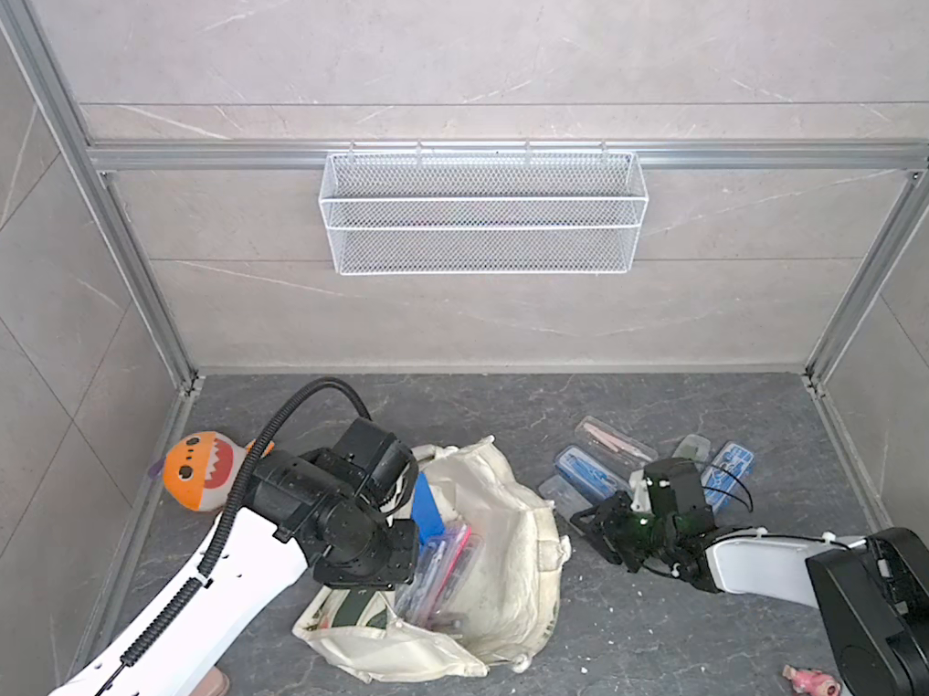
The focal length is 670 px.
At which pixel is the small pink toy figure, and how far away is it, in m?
(815, 684), 0.842 m
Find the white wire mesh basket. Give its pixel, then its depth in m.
(477, 220), 1.024 m
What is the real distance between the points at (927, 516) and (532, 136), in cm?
80.8
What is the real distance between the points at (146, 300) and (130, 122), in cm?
29.2
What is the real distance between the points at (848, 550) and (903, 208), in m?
0.701
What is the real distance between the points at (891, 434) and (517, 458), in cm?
61.3
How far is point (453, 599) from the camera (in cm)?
90.6
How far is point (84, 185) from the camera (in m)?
0.946
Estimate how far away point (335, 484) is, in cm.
51.2
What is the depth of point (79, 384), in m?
0.964
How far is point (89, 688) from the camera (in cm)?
41.6
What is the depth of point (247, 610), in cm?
46.8
